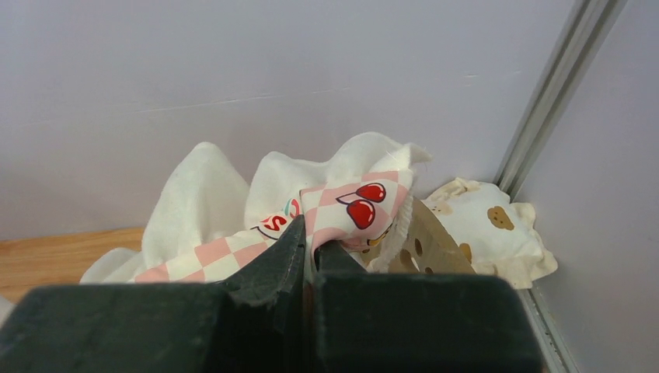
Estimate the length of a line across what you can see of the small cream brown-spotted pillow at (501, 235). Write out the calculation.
True size ≈ 18.2 cm
Edges: (458, 178), (534, 279)
Apparent size = √((534 − 458)² + (279 − 178)²) = 126 px
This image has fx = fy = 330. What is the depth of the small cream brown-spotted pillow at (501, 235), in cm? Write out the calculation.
Depth = focal length × true size ÷ apparent size = 330 × 18.2 ÷ 126 = 47.7 cm
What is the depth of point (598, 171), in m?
0.370
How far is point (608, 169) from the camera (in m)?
0.358
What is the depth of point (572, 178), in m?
0.412
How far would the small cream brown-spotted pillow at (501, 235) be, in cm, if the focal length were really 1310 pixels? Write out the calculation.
Depth = focal length × true size ÷ apparent size = 1310 × 18.2 ÷ 126 = 189.2 cm
